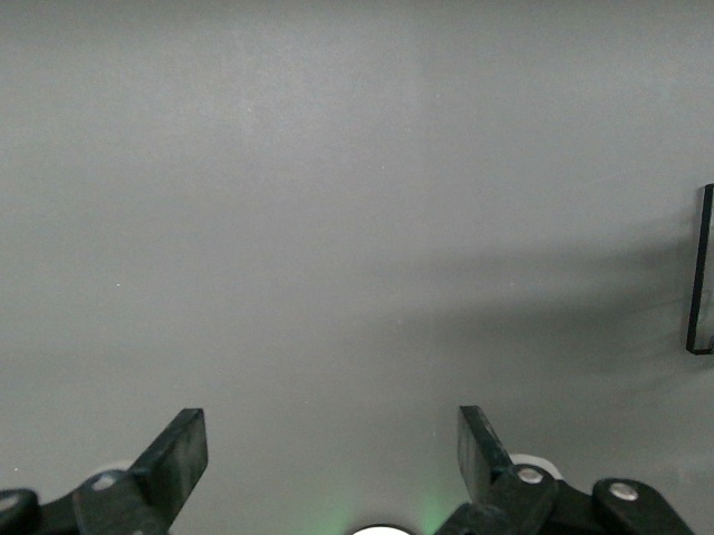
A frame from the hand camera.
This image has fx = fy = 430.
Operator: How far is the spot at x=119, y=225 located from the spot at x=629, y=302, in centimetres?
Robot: About 68.8 centimetres.
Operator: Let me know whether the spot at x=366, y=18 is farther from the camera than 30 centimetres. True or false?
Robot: True.
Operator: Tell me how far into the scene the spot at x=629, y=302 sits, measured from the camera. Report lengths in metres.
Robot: About 0.571 metres.
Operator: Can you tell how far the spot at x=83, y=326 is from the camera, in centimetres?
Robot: About 61.6 centimetres.
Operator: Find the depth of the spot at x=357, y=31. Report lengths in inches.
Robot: About 19.7 inches.
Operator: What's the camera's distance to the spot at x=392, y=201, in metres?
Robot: About 0.550 metres.
